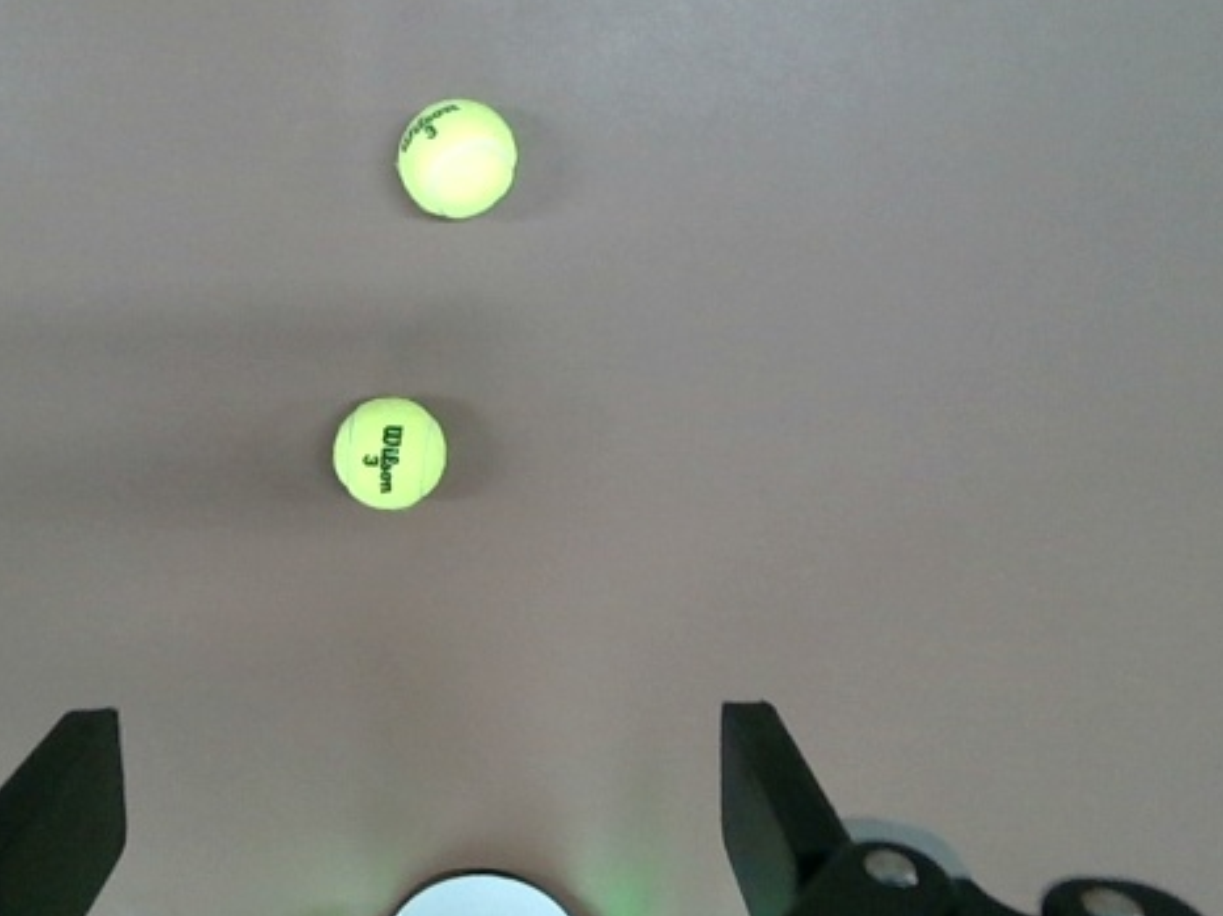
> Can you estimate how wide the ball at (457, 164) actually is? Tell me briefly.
Just about 6.7 centimetres.
